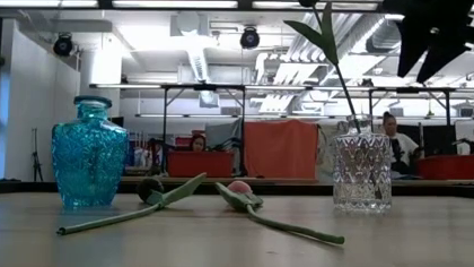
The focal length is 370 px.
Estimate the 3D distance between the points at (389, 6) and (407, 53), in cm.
7.9
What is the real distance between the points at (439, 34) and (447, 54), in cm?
4.2
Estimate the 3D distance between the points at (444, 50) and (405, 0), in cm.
12.5
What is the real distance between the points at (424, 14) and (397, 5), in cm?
3.5
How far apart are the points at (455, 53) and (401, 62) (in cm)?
7.4
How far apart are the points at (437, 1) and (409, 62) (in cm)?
8.6
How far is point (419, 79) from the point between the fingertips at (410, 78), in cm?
1.9
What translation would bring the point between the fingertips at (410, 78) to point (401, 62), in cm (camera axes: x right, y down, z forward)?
-2.1, -2.1, -1.6
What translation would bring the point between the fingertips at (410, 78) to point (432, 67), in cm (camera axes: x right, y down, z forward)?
2.9, -1.5, -0.9
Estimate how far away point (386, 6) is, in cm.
49.8
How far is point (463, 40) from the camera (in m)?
0.539
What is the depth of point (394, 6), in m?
0.486
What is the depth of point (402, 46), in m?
0.539
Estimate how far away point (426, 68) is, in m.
0.561
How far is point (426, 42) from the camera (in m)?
0.504
